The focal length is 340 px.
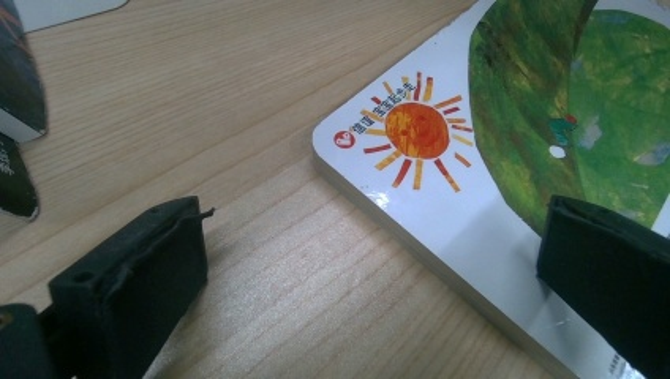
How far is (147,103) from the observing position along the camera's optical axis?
0.403ft

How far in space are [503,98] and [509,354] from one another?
0.087 m

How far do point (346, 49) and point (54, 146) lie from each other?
11.3 centimetres

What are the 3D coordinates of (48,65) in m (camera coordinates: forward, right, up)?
(0.126, -0.106, 0.046)

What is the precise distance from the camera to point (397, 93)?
12.3 centimetres

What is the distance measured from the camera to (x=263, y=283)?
0.098m

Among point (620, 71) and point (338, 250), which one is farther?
point (620, 71)

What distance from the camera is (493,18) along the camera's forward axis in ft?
0.485

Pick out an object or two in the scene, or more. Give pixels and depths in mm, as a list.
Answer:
- flat picture book [474, 182]: 109 mm

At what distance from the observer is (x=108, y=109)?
0.120 m

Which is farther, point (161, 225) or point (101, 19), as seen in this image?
point (101, 19)

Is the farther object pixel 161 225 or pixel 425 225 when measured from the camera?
pixel 425 225

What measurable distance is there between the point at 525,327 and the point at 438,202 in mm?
40

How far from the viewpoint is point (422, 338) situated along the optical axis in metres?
0.096

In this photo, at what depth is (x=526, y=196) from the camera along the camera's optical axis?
0.108 m

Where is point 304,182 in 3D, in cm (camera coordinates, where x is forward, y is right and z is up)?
(11.5, -1.1, 0.2)

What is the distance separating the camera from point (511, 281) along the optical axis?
0.096 metres
